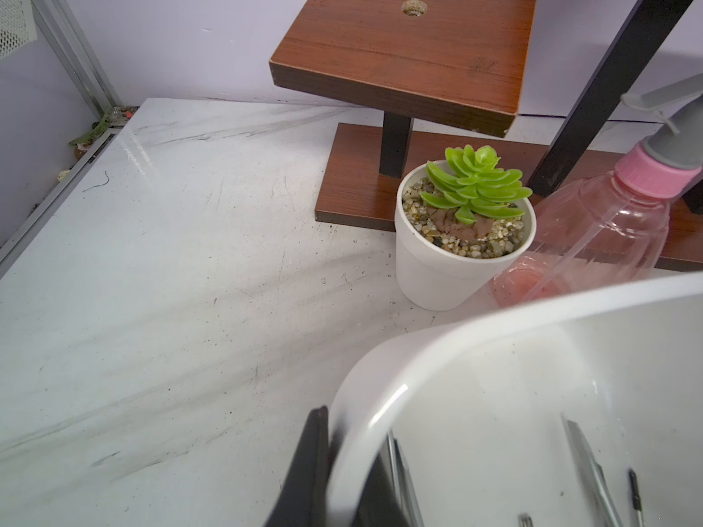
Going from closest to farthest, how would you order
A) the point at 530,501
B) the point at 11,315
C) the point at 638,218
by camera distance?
the point at 530,501 < the point at 638,218 < the point at 11,315

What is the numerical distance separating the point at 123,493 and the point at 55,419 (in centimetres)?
7.7

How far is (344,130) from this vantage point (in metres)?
0.38

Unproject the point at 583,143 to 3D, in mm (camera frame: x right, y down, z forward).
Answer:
(210, -102, 274)

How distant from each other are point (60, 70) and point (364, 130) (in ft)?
1.40

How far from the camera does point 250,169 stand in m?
0.35

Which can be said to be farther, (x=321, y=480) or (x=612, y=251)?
(x=612, y=251)

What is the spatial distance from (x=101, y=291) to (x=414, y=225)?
0.918 ft

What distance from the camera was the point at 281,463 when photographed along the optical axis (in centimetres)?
19.7

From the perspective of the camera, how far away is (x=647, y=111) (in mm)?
150

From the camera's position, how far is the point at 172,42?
0.39m

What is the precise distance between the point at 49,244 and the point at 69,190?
0.08 metres

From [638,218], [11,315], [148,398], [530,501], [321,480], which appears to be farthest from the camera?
[11,315]

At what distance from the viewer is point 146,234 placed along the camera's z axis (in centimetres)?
29.7

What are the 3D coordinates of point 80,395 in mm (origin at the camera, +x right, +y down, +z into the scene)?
(-202, 92, 214)

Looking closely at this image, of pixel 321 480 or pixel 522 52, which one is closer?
pixel 321 480

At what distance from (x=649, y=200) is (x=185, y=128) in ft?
1.57

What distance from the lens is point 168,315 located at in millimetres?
251

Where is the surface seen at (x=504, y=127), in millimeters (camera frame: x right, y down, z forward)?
(87, -73, 170)

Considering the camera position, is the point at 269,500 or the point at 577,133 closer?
the point at 269,500

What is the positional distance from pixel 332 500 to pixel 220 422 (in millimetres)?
182

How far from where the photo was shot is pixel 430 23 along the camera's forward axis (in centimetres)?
19.7

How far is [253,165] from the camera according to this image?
0.36 m
